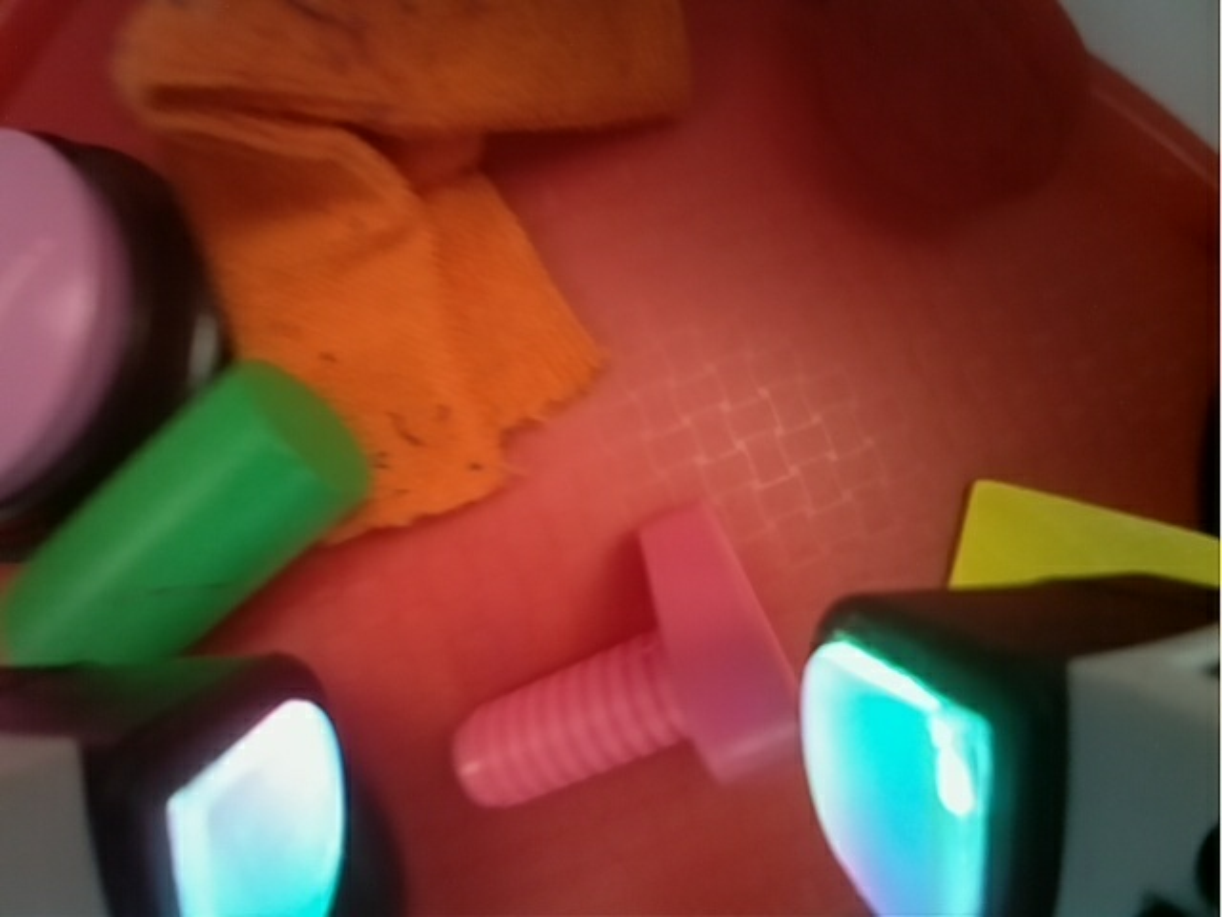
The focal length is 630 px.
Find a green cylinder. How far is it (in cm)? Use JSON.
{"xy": [252, 472], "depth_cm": 9.0}
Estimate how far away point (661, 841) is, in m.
0.115
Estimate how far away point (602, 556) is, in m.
0.119
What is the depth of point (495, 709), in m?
0.108
